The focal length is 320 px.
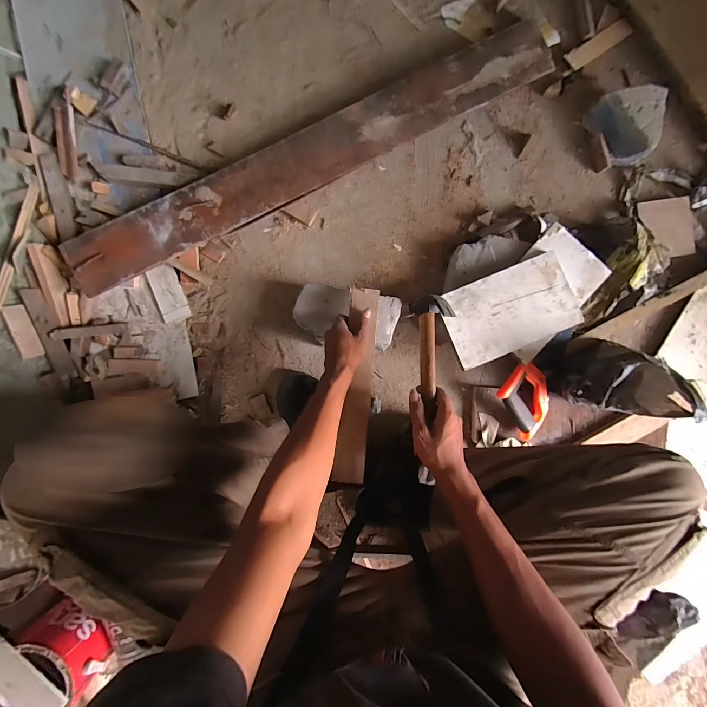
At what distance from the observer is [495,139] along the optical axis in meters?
0.701

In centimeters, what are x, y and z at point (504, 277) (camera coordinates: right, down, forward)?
(28.6, -14.4, 60.7)

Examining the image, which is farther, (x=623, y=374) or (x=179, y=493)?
(x=623, y=374)

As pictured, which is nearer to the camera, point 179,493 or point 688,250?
point 179,493

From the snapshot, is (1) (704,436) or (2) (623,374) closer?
(2) (623,374)

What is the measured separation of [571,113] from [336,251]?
1.960ft

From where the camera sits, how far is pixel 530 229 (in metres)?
0.682

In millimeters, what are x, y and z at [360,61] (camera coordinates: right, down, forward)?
(15, -626, 688)

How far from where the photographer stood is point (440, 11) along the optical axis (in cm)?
69.9

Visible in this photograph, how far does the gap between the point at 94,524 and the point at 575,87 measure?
3.709 ft

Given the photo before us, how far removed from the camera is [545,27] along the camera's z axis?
0.697m

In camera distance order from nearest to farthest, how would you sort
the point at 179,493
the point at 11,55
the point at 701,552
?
the point at 179,493
the point at 11,55
the point at 701,552

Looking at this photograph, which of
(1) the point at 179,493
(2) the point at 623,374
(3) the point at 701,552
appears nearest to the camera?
(1) the point at 179,493

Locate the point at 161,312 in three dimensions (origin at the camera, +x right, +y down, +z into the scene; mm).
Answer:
(-402, -85, 670)

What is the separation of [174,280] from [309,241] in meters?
0.295

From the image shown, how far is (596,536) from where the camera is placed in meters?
0.406

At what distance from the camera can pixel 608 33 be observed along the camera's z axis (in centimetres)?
68.2

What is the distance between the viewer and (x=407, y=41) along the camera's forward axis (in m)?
0.684

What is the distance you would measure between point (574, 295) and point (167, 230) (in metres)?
0.800

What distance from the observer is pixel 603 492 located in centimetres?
43.2

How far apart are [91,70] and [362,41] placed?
1.890ft

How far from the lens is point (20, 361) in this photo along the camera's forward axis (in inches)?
23.89

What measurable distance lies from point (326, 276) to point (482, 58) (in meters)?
0.548
